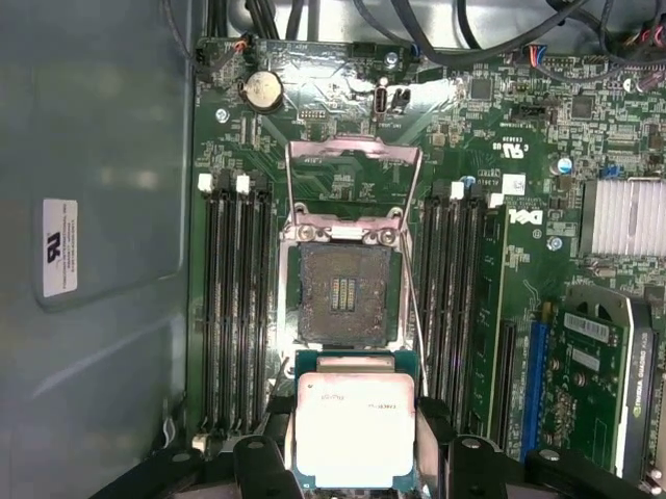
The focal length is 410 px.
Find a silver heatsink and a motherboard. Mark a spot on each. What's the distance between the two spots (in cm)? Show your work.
Silver heatsink: pixel (622, 210), depth ≈ 22.7 cm
Motherboard: pixel (465, 217), depth ≈ 23.5 cm
Offset across the image ≈ 8.6 cm
Depth offset = 23.5 − 22.7 = 0.8 cm
Distance = √(offset across the image² + depth offset²) = √(8.6² + 0.8²) = 8.6 cm
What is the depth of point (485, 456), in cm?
9.9
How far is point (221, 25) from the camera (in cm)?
24.8
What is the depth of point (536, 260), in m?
0.240
